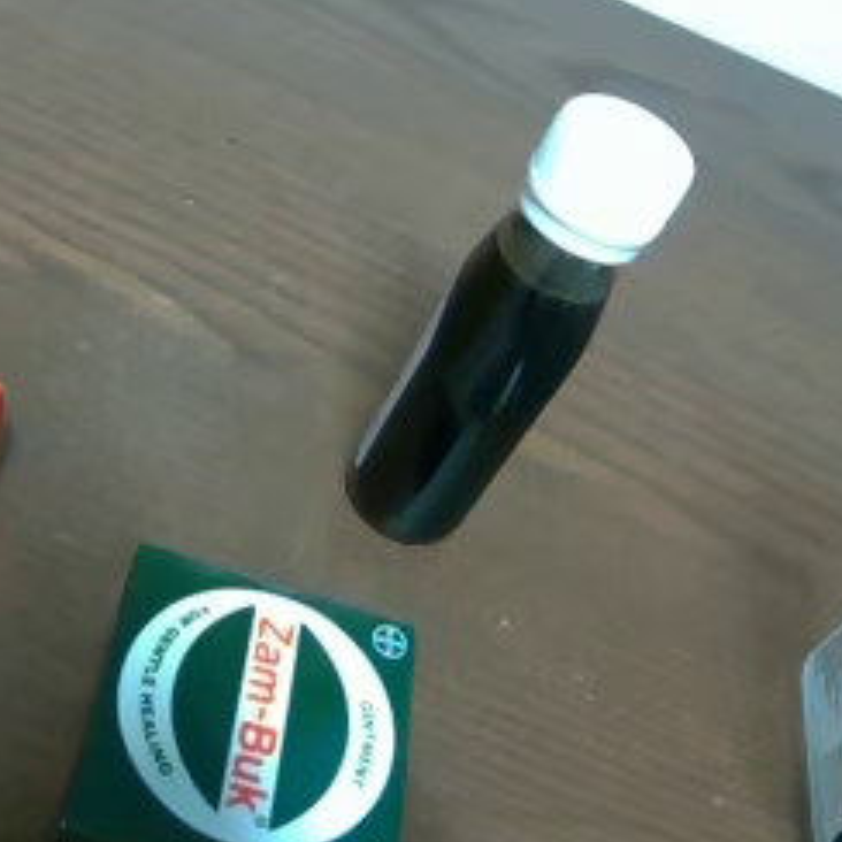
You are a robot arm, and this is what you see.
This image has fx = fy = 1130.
Hey, quick one: which is bigger in the real world, the small green Zam-Buk box at pixel x=243, y=757 or the white cap at pixel x=612, y=163?
=> the small green Zam-Buk box
Toward the white cap at pixel x=612, y=163, how far does the small green Zam-Buk box at pixel x=243, y=757 need to go in each camera direction: left/right, up/down, forward/back?
=> right: 7.2 cm / up: 11.4 cm / forward: 0.7 cm
